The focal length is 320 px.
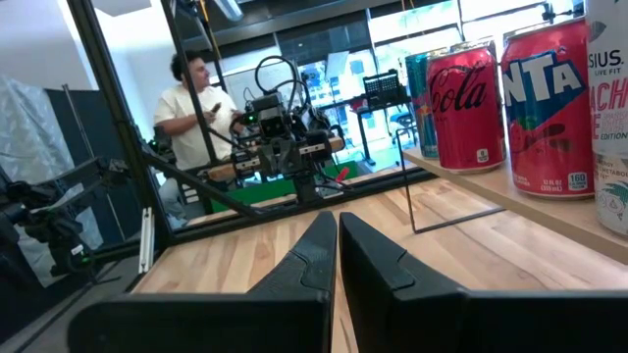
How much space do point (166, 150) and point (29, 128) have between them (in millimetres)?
1610

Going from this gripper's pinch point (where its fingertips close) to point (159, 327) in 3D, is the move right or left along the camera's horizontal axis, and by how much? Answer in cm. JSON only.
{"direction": "left", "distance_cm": 2.8}

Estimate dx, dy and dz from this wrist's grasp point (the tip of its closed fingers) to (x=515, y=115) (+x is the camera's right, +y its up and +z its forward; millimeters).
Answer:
(139, 63, 127)

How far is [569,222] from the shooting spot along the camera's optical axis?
207 mm

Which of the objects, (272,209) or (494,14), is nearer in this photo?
(272,209)

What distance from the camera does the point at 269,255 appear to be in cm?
59.6

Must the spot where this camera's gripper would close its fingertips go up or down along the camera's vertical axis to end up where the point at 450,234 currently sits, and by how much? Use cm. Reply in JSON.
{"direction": "down", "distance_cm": 7.6}

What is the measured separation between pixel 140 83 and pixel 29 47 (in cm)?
96.8

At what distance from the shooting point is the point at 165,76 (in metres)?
3.673

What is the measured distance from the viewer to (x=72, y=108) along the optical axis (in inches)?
123.42

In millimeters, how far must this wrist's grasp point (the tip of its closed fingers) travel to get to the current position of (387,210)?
581

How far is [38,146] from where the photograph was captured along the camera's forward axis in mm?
2633

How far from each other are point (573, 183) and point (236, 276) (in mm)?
484

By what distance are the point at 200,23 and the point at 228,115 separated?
1.290m

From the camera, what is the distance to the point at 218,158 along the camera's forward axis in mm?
2071

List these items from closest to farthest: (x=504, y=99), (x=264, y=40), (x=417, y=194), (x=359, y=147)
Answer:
(x=504, y=99), (x=417, y=194), (x=264, y=40), (x=359, y=147)

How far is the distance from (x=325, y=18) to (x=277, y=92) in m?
4.159

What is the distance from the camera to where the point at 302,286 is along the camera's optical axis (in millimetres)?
61

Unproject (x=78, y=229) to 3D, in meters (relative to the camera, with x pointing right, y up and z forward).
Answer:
(-0.580, -0.135, 0.787)

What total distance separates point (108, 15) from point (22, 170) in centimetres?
196.8

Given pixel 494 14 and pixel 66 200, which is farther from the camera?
pixel 494 14

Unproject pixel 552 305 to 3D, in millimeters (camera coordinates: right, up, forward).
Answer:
(27, -15, 35)

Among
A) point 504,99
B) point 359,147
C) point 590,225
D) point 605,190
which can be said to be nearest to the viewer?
point 605,190

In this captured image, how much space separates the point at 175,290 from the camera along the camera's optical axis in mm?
552

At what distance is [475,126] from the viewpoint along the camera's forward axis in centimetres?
31.0

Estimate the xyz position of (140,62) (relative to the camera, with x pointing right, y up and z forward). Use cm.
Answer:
(-196.0, 128.7, 362.1)
